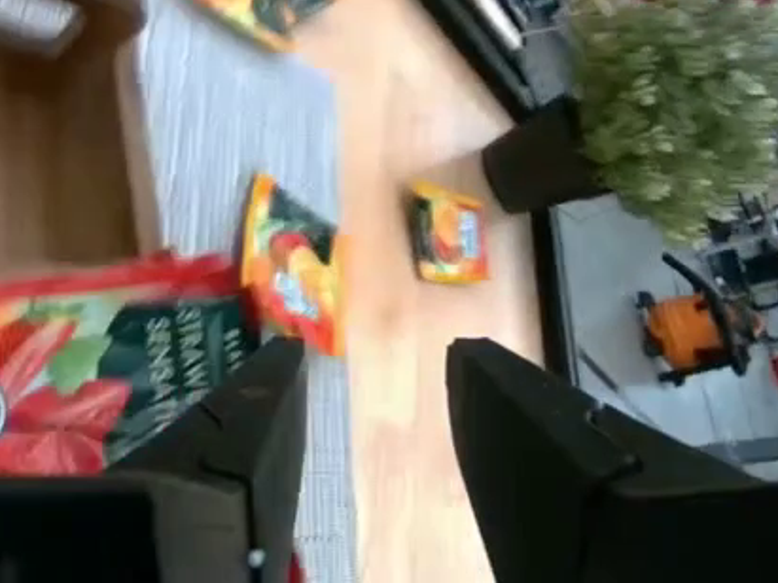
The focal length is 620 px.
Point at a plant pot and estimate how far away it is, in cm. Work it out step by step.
Pixel: (538, 173)
Opposite edges: (486, 179), (579, 146)
Size in the image = √((579 - 486)² + (179 - 146)²) = 99 px
Actual size ≈ 7.7 cm
Distance from the camera = focal length · actual size / size in the image = 620 · 7.7 / 99 = 48.2 cm
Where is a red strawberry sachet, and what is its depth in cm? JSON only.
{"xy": [38, 371], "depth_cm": 12.0}
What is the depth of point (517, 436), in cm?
7.6
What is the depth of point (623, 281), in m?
3.570
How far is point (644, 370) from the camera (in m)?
3.294
